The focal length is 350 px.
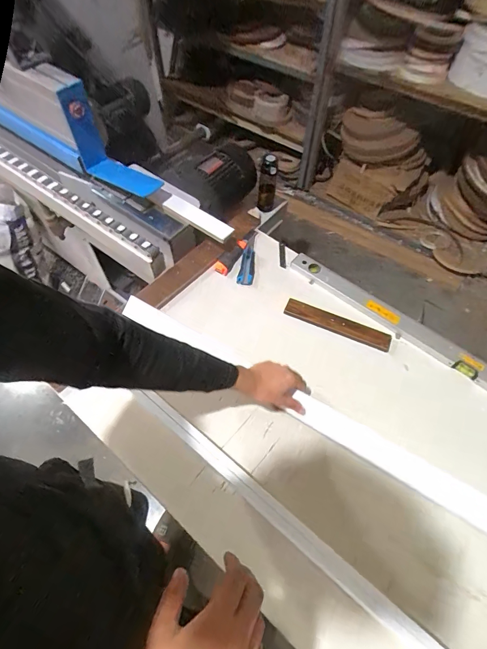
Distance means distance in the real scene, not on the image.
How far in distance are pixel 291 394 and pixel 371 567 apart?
0.340 m

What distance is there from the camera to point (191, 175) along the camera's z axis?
3.991ft

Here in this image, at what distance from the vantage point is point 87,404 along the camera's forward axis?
75.5 cm

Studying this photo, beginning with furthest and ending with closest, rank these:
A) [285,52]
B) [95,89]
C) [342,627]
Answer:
[285,52] > [95,89] > [342,627]

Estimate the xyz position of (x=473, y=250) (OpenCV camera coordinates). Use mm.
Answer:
(1350, -434, 2042)

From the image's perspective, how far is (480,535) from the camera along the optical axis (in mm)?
623

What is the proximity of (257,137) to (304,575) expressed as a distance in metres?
2.590

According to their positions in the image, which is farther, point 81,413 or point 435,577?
point 81,413

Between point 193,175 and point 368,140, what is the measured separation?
140.4cm

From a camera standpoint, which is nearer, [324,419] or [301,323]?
[324,419]

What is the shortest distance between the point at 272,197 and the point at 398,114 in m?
1.309

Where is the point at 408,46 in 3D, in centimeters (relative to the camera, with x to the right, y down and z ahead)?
(90.8, -152.7, 190.9)

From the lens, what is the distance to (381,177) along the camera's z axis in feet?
7.247

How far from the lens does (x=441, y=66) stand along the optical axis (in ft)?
5.678

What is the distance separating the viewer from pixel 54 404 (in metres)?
1.590

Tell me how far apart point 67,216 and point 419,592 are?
50.51 inches

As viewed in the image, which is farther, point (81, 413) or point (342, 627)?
point (81, 413)

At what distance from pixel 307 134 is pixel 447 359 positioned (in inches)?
75.99

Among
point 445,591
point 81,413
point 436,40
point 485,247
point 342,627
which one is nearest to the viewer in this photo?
point 342,627

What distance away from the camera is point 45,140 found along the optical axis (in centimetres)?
101.2

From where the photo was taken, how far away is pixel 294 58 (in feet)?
7.090

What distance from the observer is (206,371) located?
0.609 m

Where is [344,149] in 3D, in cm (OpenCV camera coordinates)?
(64.5, -111.9, 221.7)
